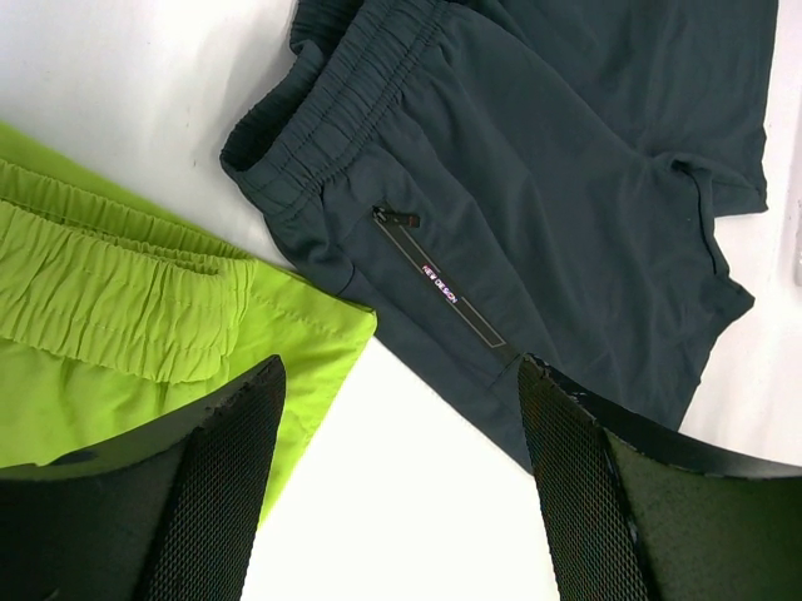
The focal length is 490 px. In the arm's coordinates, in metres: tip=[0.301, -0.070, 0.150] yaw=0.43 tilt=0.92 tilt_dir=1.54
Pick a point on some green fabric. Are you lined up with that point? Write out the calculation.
Green fabric: pixel (132, 312)
Spot straight below the gripper: (280, 322)
Error right in the image ≈ -0.069 m
Error up in the image ≈ 0.013 m
Image right, in the arm's axes = (cos(yaw), sin(yaw)) = (cos(0.43), sin(0.43)) = (0.909, 0.417)
Image up, in the arm's axes = (-sin(yaw), cos(yaw)) = (-0.417, 0.909)
Move = error right × image right + error up × image up = -0.069 × (0.909, 0.417) + 0.013 × (-0.417, 0.909) = (-0.068, -0.017) m
New position = tip + move = (0.301, -0.070) + (-0.068, -0.017) = (0.233, -0.087) m
Length of the move = √((-0.068)² + (-0.017)²) = 0.070 m
Lined up (within 0.02 m)? 0.070 ≥ 0.02, so no
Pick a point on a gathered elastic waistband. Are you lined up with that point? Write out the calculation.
Gathered elastic waistband: pixel (104, 288)
Spot straight below the gripper: (280, 322)
Error right in the image ≈ -0.078 m
Error up in the image ≈ 0.022 m
Image right, in the arm's axes = (cos(yaw), sin(yaw)) = (cos(0.43), sin(0.43)) = (0.909, 0.417)
Image up, in the arm's axes = (-sin(yaw), cos(yaw)) = (-0.417, 0.909)
Move = error right × image right + error up × image up = -0.078 × (0.909, 0.417) + 0.022 × (-0.417, 0.909) = (-0.080, -0.013) m
New position = tip + move = (0.301, -0.070) + (-0.080, -0.013) = (0.221, -0.083) m
Length of the move = √((-0.080)² + (-0.013)²) = 0.081 m
Lined up (within 0.02 m)? 0.081 ≥ 0.02, so no
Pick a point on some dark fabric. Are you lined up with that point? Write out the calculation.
Dark fabric: pixel (572, 238)
Spot straight below the gripper: (280, 322)
Error right in the image ≈ 0.231 m
Error up in the image ≈ 0.049 m
Image right, in the arm's axes = (cos(yaw), sin(yaw)) = (cos(0.43), sin(0.43)) = (0.909, 0.417)
Image up, in the arm's axes = (-sin(yaw), cos(yaw)) = (-0.417, 0.909)
Move = error right × image right + error up × image up = 0.231 × (0.909, 0.417) + 0.049 × (-0.417, 0.909) = (0.190, 0.141) m
New position = tip + move = (0.301, -0.070) + (0.190, 0.141) = (0.491, 0.071) m
Length of the move = √(0.190² + 0.141²) = 0.237 m
Lined up (within 0.02 m)? 0.237 ≥ 0.02, so no
